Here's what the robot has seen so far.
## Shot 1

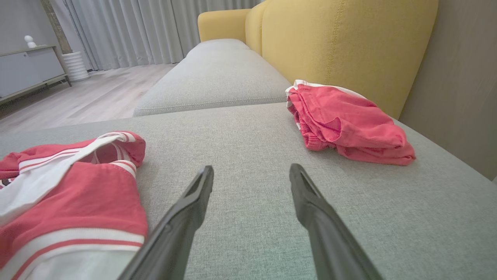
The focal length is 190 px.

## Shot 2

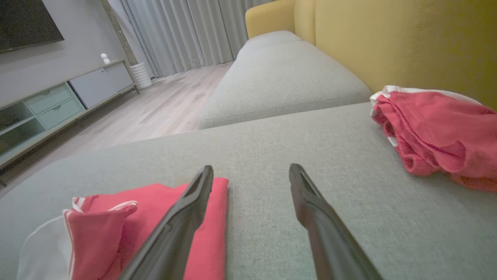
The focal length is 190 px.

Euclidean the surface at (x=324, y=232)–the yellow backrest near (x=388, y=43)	61.4 centimetres
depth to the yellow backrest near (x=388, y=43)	47.6 centimetres
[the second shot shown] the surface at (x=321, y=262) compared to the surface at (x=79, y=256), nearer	the surface at (x=321, y=262)
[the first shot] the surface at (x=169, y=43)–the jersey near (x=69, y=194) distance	373.5 centimetres
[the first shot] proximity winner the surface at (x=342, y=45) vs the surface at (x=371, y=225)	the surface at (x=371, y=225)
